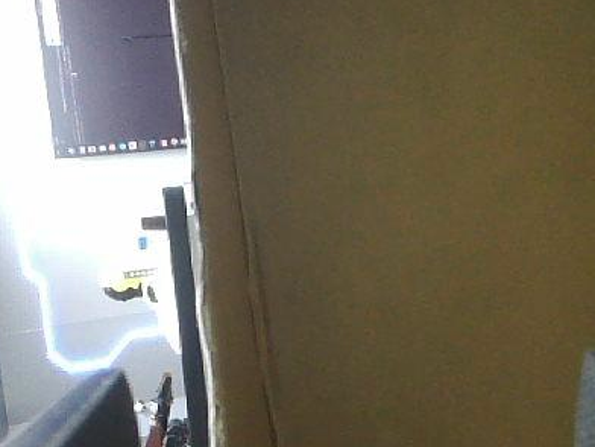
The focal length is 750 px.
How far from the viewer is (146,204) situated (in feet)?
16.80

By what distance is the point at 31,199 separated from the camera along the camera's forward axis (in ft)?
16.47

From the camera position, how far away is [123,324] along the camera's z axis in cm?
518.0

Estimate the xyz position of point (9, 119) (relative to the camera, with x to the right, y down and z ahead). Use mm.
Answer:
(-1824, -665, 4942)

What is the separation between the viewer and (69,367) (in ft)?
17.03

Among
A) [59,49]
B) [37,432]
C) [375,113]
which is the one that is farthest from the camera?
[59,49]

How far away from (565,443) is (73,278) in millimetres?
5087

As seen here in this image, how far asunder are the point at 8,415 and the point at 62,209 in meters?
1.44

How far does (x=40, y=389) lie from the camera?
17.031 ft

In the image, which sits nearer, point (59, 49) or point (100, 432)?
point (100, 432)

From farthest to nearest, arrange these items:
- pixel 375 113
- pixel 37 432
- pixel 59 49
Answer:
1. pixel 59 49
2. pixel 375 113
3. pixel 37 432

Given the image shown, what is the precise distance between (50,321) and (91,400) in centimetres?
531.4

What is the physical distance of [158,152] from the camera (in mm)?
5088

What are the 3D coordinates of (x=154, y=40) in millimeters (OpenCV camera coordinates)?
(-933, -1199, 4987)

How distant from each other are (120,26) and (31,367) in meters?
2.33

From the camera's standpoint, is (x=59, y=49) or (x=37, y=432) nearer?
(x=37, y=432)

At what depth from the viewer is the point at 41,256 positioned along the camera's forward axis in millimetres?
5074

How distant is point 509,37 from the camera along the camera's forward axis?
0.29 metres

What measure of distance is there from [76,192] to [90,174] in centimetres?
14.9

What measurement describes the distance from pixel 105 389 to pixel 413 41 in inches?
8.37

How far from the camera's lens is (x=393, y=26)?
11.25 inches

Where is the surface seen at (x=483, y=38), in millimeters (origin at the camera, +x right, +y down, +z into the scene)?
(73, -73, 290)
